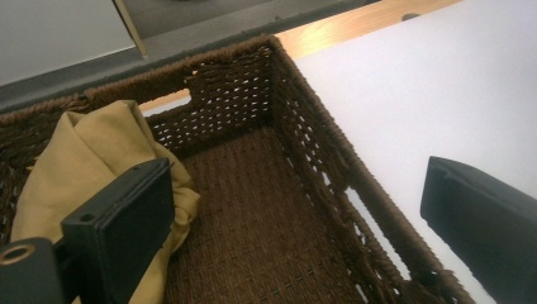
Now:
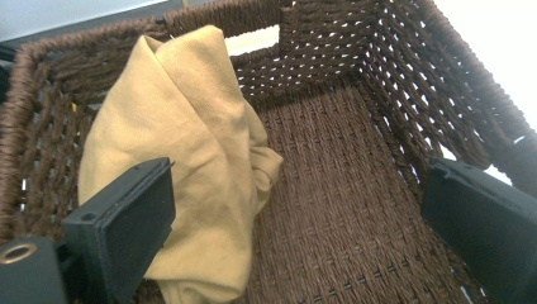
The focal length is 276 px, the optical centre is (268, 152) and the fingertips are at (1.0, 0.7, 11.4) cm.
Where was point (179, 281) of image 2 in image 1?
out of view
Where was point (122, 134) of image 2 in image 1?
[46, 194]
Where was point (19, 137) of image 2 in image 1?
out of view
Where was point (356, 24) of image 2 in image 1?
[255, 80]
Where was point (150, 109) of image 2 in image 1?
[69, 171]
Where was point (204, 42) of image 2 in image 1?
[113, 115]
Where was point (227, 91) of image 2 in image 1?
[137, 149]
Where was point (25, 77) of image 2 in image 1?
out of view
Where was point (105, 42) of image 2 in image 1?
[36, 117]
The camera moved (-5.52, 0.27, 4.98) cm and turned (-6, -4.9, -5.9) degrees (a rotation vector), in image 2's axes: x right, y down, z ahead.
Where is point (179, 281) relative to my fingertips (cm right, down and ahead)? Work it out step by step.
Match in image 1: out of view, so can't triangulate
Estimated depth ≈ 15.5 cm
Right of the camera ≈ -5.1 cm
Down from the camera ≈ 7.4 cm
Offset = (right, down, depth) − fingertips = (-5.1, 7.4, 15.5) − (1.0, 0.7, 11.4) = (-6.1, 6.7, 4.1) cm
Would the fingertips close on that exact spot? no
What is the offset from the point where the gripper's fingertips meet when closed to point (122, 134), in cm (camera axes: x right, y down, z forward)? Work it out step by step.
Match in image 1: (46, 194)
Lens distortion: small
With the camera's turn undone = (46, 194) rotated by (6, 4.9, 5.9) degrees = (82, 143)
Parallax in x = 82 − 122 = -40 px
Pixels from centre = 82 − 268 = -186 px
Depth = (focal length × move right − pixels from centre × move ahead) / parallax = (276 × (-5.52) − (-186) × 4.98) / (-40) = (-1523.52 − (-926.28)) / (-40) = -597.24 / (-40) = 14.9 cm
Right of the camera = (x − centre x) × depth / focal length = (122 − 268) × 14.9 / 276 = -7.9 cm
Down from the camera = (y − centre y) × depth / focal length = (134 − 152) × 14.9 / 276 = -1.0 cm
Offset = (right, down, depth) − fingertips = (-7.9, -1.0, 14.9) − (1.0, 0.7, 11.4) = (-8.9, -1.7, 3.5) cm
Would the fingertips close on that exact spot? no
